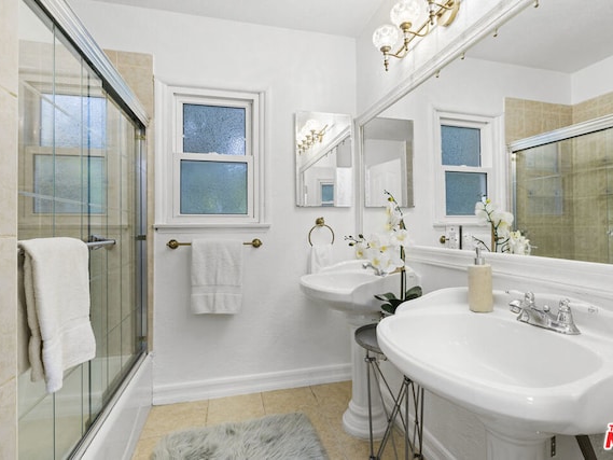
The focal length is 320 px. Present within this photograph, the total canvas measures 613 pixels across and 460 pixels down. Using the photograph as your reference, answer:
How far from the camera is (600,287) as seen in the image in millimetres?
797

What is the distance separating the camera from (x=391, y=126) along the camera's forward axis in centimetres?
179

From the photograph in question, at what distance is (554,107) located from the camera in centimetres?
94

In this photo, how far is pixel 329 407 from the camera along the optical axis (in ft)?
6.02

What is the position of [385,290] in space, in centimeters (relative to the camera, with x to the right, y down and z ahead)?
(36, 27, 145)

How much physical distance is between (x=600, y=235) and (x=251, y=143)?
1810 mm

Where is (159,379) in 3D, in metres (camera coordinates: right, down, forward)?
(-0.88, 0.90, 1.94)

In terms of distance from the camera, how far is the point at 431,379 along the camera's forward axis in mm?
583

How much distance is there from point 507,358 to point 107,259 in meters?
1.57

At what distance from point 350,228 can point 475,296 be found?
1.25 metres

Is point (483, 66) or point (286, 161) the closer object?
point (483, 66)

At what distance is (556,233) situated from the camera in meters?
0.92

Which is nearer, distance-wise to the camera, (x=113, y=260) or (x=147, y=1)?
(x=113, y=260)

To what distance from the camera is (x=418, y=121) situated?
1.53 metres

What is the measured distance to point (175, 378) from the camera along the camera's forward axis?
6.42 ft

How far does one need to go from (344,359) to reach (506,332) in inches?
58.7

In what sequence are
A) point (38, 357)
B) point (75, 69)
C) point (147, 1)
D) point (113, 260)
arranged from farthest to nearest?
1. point (147, 1)
2. point (113, 260)
3. point (75, 69)
4. point (38, 357)

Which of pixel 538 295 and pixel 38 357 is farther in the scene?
pixel 538 295

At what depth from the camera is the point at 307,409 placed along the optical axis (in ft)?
5.96

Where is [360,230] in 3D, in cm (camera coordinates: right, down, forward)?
(36, 0, 215)

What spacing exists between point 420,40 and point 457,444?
1744 mm

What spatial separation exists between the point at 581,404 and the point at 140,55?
2.38 metres

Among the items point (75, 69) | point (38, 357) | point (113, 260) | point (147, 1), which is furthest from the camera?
point (147, 1)
